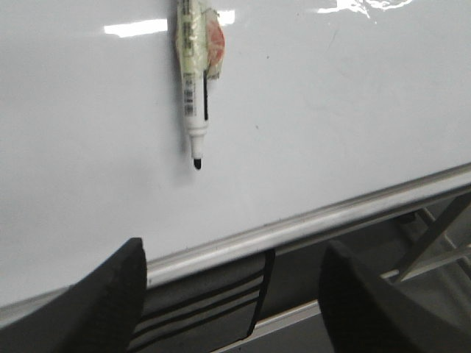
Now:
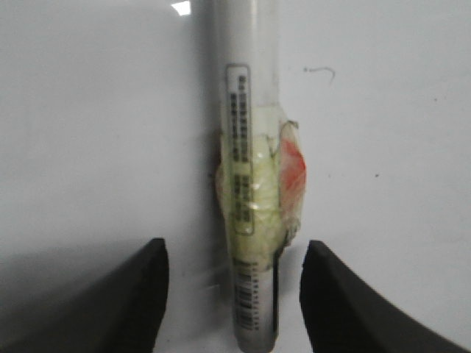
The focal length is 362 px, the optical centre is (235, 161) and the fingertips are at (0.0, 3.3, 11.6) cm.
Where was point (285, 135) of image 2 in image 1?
[209, 14]
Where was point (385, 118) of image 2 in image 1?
[269, 21]
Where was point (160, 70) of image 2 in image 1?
out of view
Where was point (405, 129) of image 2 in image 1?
[282, 30]
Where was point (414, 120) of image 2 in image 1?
[287, 26]
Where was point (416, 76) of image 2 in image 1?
out of view
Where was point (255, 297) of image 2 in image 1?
[194, 94]
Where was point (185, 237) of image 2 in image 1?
[158, 79]
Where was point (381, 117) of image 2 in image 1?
[267, 20]
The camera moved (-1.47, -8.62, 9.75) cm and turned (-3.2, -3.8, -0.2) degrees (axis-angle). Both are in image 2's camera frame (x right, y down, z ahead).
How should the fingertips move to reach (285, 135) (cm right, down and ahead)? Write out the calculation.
In image 1: (209, 14)
Lens distortion: small
Corrected for the turn = (209, 14) rotated by (3.2, 3.8, 0.2) degrees = (233, -10)
Parallax in y = -10 - 135 = -145 px
Pixels from centre = -10 - 161 = -171 px
Depth = (focal length * move down - pixels from centre * move ahead) / parallax = (362 * (-8.62) - (-171) * 9.75) / (-145) = (-3120.44 - (-1667.25)) / (-145) = -1453.19 / (-145) = 10.0 cm
Right of the camera = (x - centre x) * depth / focal length = (285 - 235) * 10.0 / 362 = 1.4 cm
Down from the camera = (y - centre y) * depth / focal length = (135 - 161) * 10.0 / 362 = -0.7 cm
From the fingertips = (right, down, depth) - fingertips = (1.4, -0.7, 10.0) - (0.0, 3.3, 11.6) = (1.4, -4.0, -1.6) cm
Between the fingers? no
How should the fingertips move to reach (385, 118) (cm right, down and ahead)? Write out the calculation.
In image 1: (269, 21)
Lens distortion: small
Corrected for the turn = (269, 21) rotated by (3.2, 3.8, 0.2) degrees = (295, -4)
Parallax in y = -4 - 118 = -122 px
Pixels from centre = -4 - 161 = -165 px
Depth = (focal length * move down - pixels from centre * move ahead) / parallax = (362 * (-8.62) - (-165) * 9.75) / (-122) = (-3120.44 - (-1608.75)) / (-122) = -1511.69 / (-122) = 12.4 cm
Right of the camera = (x - centre x) * depth / focal length = (385 - 235) * 12.4 / 362 = 5.1 cm
Down from the camera = (y - centre y) * depth / focal length = (118 - 161) * 12.4 / 362 = -1.5 cm
From the fingertips = (right, down, depth) - fingertips = (5.1, -1.5, 12.4) - (0.0, 3.3, 11.6) = (5.1, -4.8, 0.8) cm
Between the fingers? no
